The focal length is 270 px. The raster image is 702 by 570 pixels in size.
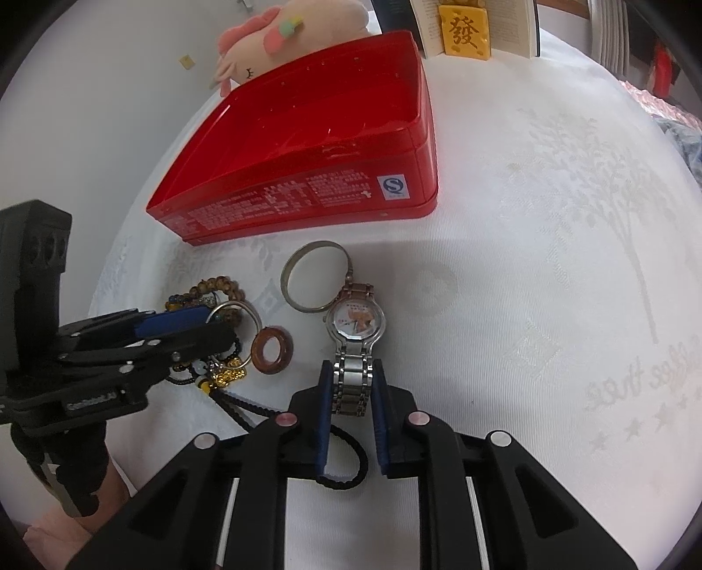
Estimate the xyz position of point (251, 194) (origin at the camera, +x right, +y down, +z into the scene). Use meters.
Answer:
(-0.066, -0.068, 0.159)

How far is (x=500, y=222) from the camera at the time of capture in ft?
0.461

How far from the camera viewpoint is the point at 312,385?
0.145 m

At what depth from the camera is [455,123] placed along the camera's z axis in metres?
0.183

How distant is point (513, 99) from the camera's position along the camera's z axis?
176mm

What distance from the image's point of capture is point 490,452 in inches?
2.40

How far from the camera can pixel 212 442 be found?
0.064 meters

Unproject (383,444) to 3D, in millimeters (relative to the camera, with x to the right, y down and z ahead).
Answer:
(10, 44, 72)

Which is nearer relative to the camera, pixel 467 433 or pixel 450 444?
pixel 450 444

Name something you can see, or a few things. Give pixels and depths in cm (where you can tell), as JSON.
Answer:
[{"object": "open book", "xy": [509, 22]}, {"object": "watch", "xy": [354, 324], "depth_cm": 13.8}, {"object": "soft pink toy", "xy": [281, 31]}]

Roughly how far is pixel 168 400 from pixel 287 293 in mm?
149

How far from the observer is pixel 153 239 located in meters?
0.300

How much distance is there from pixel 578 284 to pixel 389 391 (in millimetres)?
122

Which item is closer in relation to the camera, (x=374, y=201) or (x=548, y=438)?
(x=548, y=438)

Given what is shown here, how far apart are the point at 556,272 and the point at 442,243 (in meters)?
0.071

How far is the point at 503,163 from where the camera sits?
6.05 inches

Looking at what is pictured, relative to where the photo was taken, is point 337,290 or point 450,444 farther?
point 337,290

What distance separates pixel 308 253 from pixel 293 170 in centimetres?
6.1
